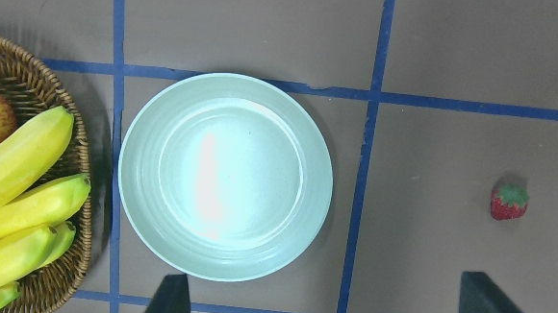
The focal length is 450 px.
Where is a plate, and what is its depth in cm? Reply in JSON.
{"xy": [227, 173], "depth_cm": 43.1}
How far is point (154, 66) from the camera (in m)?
0.41
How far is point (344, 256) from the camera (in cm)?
45.8
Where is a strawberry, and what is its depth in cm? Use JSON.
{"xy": [509, 199], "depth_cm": 41.1}
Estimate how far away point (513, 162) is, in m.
0.43
